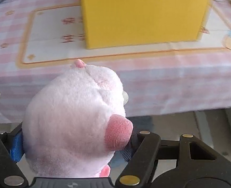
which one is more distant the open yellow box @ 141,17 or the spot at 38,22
The spot at 38,22.
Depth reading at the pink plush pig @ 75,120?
0.098 m.
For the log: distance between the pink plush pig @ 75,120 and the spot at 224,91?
0.443 m.
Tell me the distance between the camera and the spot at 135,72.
0.348 m.
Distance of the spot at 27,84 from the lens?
0.342 m.
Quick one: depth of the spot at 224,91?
0.431 m.
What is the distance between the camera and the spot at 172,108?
0.470 m.
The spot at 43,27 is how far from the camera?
0.404 m.
